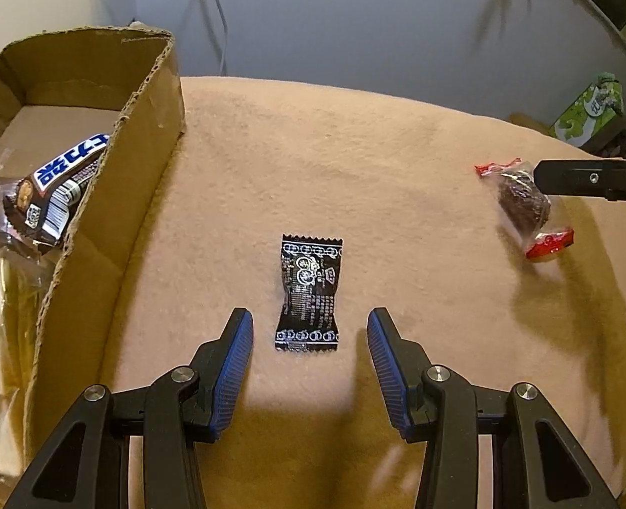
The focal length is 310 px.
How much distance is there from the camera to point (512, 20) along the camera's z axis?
1.306ft

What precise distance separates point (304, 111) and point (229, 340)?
0.14m

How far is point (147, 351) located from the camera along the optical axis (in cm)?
11.7

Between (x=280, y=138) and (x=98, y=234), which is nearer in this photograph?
(x=98, y=234)

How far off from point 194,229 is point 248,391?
0.08m

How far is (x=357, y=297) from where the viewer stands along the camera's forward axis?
144 mm

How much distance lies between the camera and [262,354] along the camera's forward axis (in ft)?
0.42

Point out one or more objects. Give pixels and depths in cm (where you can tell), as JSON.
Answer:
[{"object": "small black candy wrapper", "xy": [310, 294], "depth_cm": 13.2}, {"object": "cardboard box", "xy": [152, 104], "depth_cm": 10.3}, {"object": "green box", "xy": [589, 114]}]

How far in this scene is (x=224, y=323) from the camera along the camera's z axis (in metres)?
0.13

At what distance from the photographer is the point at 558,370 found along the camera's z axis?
5.97 inches

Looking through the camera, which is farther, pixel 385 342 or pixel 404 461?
pixel 404 461

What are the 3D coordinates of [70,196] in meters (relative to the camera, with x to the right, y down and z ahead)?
(-0.091, -0.020, 0.087)

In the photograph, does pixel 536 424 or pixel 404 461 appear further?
pixel 404 461

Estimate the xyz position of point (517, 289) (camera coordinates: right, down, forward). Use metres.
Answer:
(0.132, 0.025, 0.166)

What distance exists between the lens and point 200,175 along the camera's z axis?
151 mm

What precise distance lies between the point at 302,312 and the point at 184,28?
0.60 metres

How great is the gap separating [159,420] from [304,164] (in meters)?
0.14

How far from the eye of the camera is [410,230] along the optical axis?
16.3cm
